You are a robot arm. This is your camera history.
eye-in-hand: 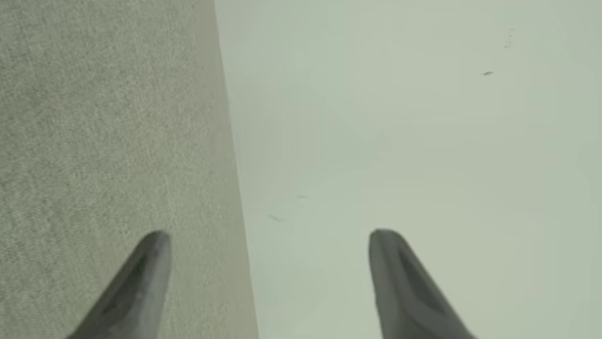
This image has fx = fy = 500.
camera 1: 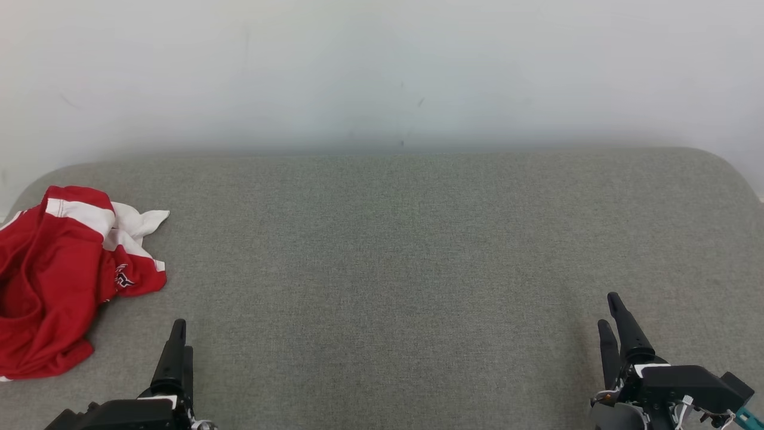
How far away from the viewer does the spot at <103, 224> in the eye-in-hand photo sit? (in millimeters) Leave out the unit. 201
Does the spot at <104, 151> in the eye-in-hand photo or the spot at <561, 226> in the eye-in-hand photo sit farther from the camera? spot at <561, 226> in the eye-in-hand photo
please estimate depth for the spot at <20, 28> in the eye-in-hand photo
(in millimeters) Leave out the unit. 160
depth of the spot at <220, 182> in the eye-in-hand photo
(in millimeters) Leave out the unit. 414
